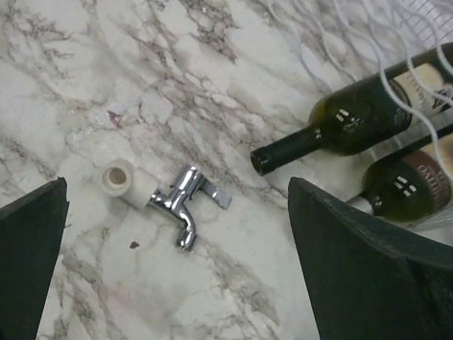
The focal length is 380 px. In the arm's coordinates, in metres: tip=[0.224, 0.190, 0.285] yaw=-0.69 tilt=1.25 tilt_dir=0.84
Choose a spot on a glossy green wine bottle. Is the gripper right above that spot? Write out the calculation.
Glossy green wine bottle: pixel (409, 187)
Where the gripper would land: (159, 251)
Gap right in the image ≈ 0.249 m
Gap up in the image ≈ 0.054 m
Image right, in the arm's axes = (cos(yaw), sin(yaw)) = (cos(-0.69), sin(-0.69)) = (0.771, -0.637)
Image up, in the arm's axes = (-sin(yaw), cos(yaw)) = (0.637, 0.771)
Move = gap right × image right + gap up × image up = 0.249 × (0.771, -0.637) + 0.054 × (0.637, 0.771) = (0.226, -0.117) m
Goal = tip + move = (0.224, 0.190) + (0.226, -0.117) = (0.450, 0.073) m
Length of the move = √(0.226² + (-0.117)²) = 0.254 m
Lined up (within 0.02 m)? 0.254 ≥ 0.02, so no
